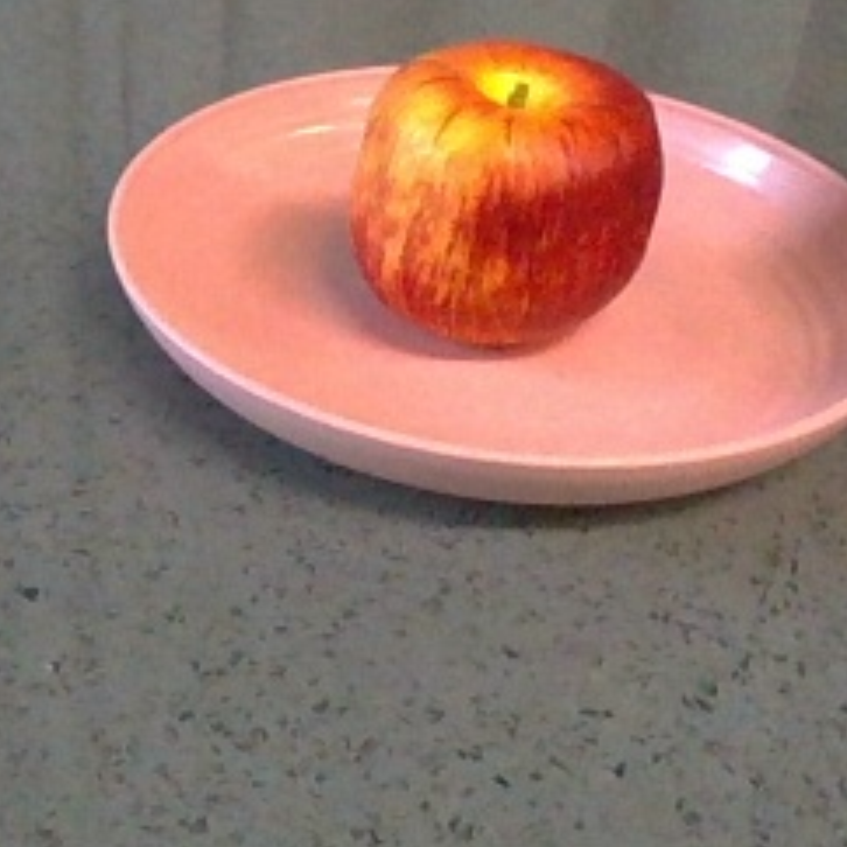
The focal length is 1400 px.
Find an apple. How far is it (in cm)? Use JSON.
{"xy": [505, 187], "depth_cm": 29.5}
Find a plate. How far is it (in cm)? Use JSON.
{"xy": [736, 355], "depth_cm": 33.2}
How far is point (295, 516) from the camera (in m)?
0.284
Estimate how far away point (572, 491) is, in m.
0.267
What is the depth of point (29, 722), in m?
0.236
